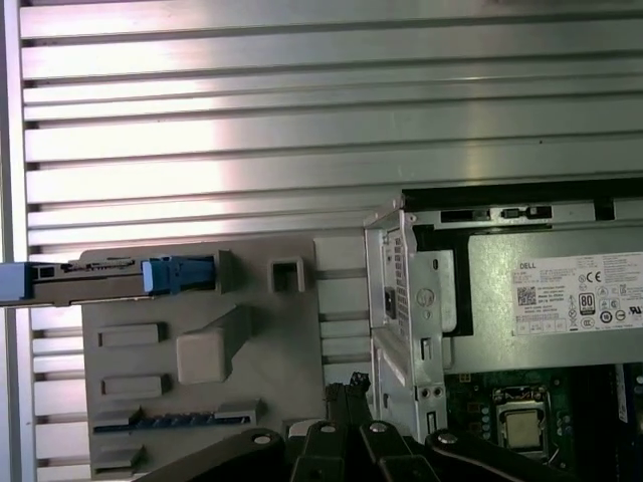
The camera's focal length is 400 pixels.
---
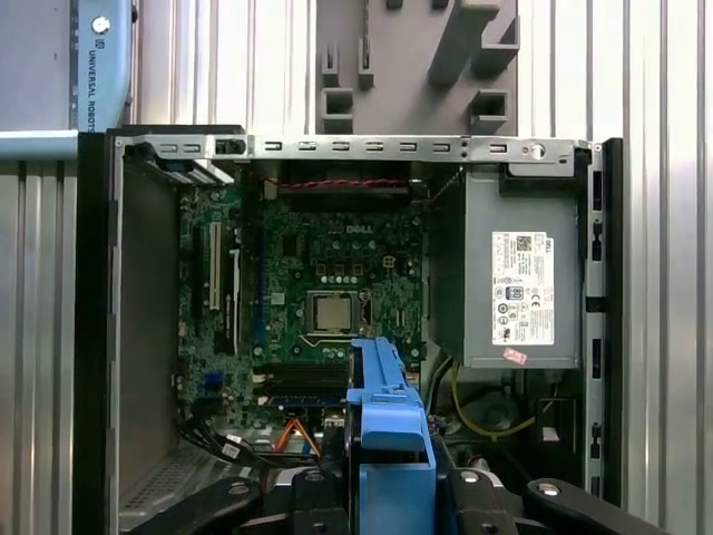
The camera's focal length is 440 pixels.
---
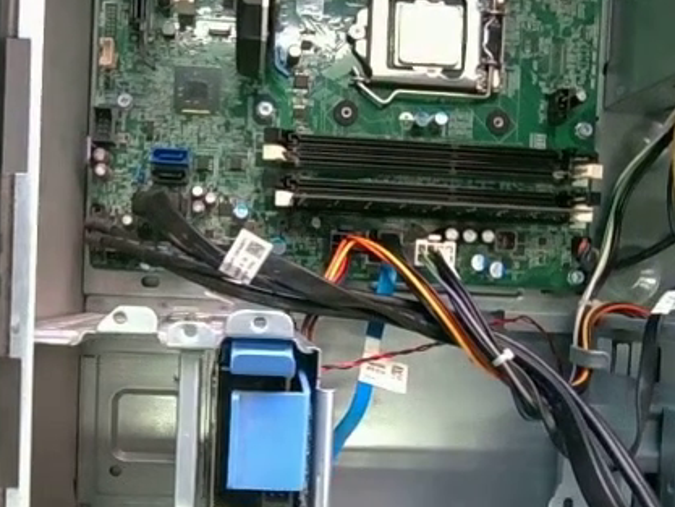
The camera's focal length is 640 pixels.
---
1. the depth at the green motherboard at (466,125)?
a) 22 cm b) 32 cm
b
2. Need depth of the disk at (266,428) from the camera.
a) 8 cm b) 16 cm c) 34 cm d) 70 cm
b
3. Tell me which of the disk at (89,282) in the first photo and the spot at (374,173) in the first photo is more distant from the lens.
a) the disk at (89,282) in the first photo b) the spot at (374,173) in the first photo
b
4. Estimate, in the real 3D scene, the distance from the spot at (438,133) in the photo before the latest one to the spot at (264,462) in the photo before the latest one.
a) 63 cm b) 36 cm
b
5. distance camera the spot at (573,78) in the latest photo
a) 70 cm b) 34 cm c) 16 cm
b
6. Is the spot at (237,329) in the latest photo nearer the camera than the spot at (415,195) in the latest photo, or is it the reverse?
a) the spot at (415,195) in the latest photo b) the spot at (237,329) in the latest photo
b
